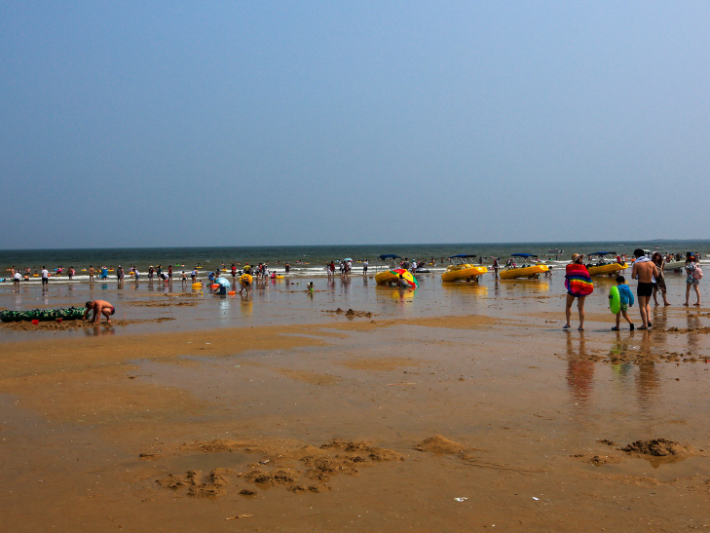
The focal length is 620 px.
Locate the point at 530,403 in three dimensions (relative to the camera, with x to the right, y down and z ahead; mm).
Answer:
(2188, 1712, 7741)

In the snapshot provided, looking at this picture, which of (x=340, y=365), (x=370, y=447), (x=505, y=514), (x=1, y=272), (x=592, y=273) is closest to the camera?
(x=505, y=514)

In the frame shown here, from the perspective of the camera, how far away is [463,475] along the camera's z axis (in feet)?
17.8

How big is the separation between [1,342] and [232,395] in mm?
9083

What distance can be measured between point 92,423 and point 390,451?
3.68 metres

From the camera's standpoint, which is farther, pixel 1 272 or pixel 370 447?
pixel 1 272

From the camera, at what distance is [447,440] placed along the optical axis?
6.32m

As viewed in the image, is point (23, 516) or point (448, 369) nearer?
point (23, 516)

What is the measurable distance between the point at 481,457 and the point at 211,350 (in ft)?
27.2

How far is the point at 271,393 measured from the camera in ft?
28.9

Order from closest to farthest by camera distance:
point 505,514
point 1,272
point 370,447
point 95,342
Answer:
point 505,514 < point 370,447 < point 95,342 < point 1,272

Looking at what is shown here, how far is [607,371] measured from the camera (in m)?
9.46

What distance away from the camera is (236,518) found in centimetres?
468

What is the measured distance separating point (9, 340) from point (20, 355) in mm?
2980

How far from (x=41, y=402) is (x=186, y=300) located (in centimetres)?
1988

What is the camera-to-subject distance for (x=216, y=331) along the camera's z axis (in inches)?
642

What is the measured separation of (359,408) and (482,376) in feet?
8.46

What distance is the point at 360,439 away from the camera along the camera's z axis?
6.50 meters

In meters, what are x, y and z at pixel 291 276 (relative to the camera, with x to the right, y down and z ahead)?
(-5.22, 0.81, 52.33)

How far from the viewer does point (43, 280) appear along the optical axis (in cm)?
4259

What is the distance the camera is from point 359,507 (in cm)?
484

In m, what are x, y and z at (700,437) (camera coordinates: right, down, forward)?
(3.47, 1.72, 6.16)

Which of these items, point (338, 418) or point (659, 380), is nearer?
point (338, 418)
